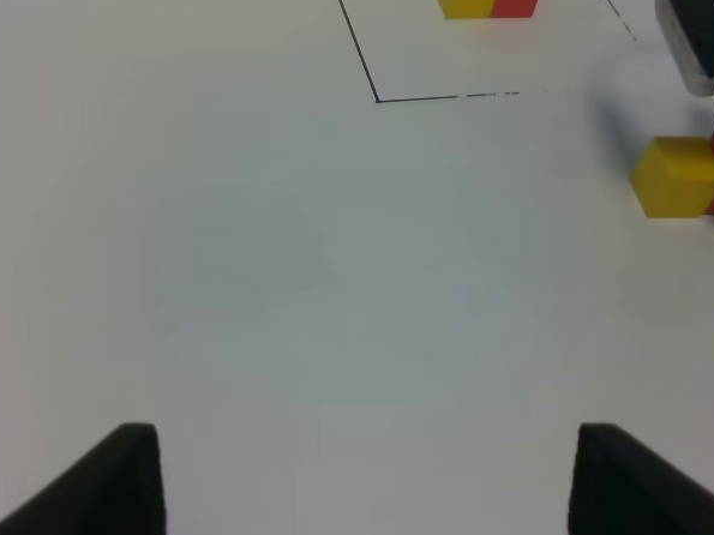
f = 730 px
Q: The loose yellow cube located at <679, 175> is how far from the camera, in m? Number only.
A: 0.448
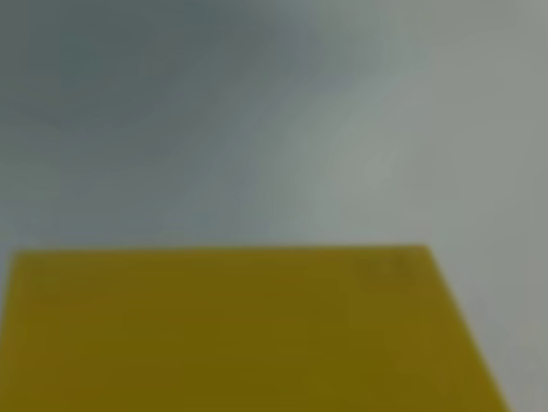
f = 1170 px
Q: The spot at pixel <0, 246> is how far from the camera, in m? Number only.
A: 0.247
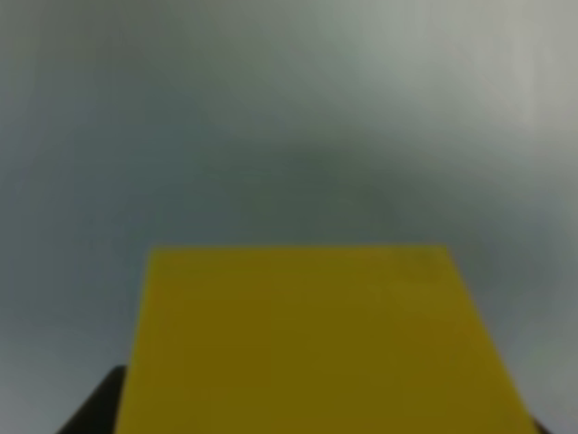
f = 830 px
Q: The spot at pixel <228, 75> is how far from the camera, in m? Number only.
A: 0.154
